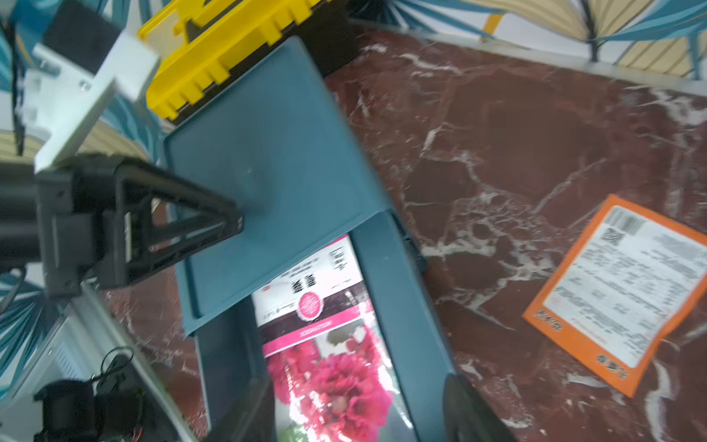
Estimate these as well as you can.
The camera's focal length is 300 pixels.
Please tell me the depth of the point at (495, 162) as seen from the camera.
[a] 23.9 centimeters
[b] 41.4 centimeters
b

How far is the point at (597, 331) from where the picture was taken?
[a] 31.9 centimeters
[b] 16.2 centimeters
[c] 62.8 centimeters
a

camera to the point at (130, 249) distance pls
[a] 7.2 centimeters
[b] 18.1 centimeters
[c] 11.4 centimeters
b

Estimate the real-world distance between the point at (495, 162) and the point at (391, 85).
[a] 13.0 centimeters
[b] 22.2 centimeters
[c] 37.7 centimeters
b

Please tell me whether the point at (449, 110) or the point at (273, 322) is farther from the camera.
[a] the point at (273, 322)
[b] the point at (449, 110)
b

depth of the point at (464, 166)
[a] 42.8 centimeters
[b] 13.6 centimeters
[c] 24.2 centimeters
a

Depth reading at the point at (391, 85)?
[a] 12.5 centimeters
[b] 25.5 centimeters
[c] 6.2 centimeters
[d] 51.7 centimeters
d

